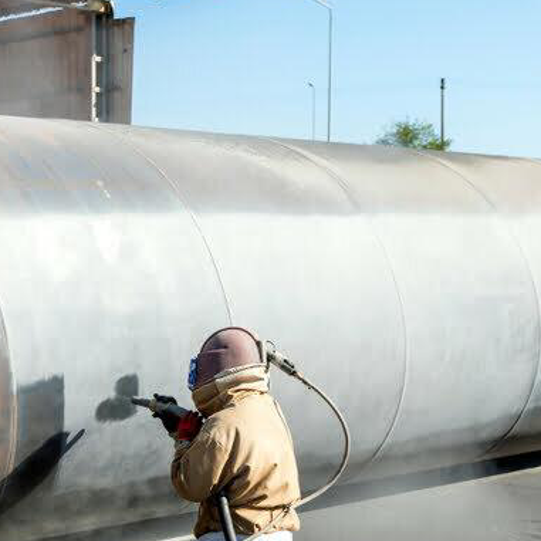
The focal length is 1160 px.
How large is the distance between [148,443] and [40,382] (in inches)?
31.2

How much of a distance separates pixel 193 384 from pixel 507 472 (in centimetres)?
436

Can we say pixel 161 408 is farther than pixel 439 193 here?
No

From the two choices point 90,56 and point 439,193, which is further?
point 90,56

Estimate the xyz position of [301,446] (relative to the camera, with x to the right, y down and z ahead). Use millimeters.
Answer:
(186, 1051, 6924)

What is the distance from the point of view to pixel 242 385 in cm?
510

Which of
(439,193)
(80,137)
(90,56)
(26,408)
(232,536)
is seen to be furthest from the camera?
(90,56)

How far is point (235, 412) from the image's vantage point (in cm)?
500

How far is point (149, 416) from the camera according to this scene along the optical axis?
6.16 m

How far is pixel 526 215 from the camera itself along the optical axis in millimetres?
8871

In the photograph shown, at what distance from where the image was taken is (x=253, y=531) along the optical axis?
16.4ft

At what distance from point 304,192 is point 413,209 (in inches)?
39.9

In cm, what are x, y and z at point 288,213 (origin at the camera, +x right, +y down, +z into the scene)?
(11, -35, 715)

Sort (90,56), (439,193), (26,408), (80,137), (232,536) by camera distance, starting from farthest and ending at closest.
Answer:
(90,56)
(439,193)
(80,137)
(26,408)
(232,536)

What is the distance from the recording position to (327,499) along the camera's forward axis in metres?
7.71

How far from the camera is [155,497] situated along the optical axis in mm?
6385

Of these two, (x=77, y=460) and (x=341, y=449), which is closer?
(x=77, y=460)

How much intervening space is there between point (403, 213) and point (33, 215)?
116 inches

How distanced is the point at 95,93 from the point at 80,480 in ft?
43.1

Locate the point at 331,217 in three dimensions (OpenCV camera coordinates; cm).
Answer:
(39, -33, 738)

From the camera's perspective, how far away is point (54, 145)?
656 cm

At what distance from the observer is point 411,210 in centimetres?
804

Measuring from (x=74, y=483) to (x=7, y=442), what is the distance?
1.65ft
